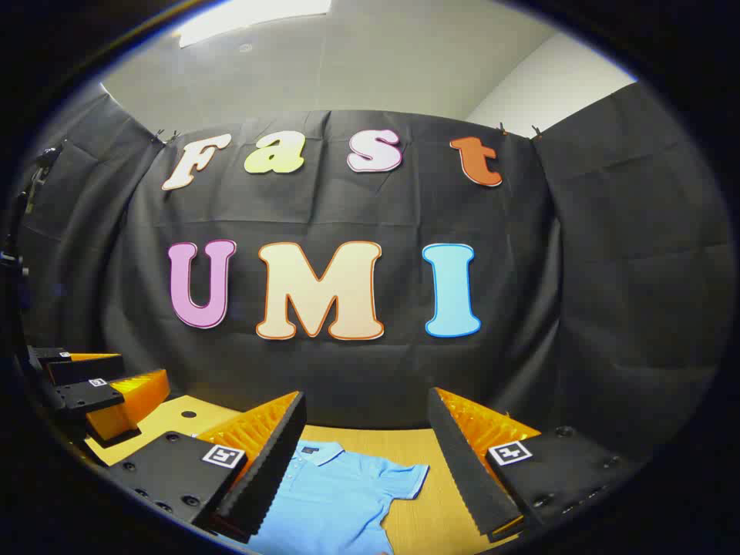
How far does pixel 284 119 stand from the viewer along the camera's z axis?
0.785 metres

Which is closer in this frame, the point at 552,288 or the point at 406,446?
the point at 406,446

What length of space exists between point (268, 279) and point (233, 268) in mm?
119

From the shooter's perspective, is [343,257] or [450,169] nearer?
[343,257]

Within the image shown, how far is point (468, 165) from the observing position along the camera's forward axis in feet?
2.678

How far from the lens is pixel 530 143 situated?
894 millimetres

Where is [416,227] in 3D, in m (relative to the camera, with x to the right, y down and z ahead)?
(0.143, -0.176, 0.734)

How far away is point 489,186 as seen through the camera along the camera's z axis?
0.794 m

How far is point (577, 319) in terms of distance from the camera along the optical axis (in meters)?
0.622

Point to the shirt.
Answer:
[330,502]

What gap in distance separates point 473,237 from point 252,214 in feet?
2.303

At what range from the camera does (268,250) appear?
0.674 metres

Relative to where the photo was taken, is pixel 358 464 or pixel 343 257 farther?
pixel 343 257

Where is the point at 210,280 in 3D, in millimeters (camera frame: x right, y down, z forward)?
(-466, 6, 614)

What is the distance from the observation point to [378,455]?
0.462 m

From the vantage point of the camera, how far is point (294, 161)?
738 mm

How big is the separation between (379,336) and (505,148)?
107.0cm

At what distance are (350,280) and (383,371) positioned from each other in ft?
0.982
